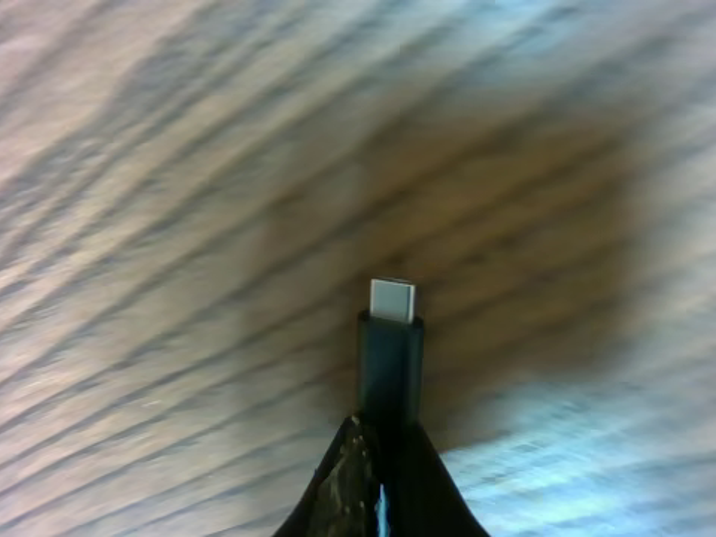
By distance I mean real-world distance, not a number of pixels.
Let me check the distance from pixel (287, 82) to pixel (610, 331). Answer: 7.1 cm
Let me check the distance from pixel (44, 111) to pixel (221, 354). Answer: 5.7 cm
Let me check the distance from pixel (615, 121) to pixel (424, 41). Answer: 3.3 cm
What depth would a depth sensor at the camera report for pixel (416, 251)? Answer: 8.6 cm
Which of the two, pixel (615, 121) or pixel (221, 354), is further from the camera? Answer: Pixel (221, 354)
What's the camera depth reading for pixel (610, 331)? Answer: 8.2 cm
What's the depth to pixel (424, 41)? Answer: 7.7 cm
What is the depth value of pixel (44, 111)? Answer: 9.5 cm
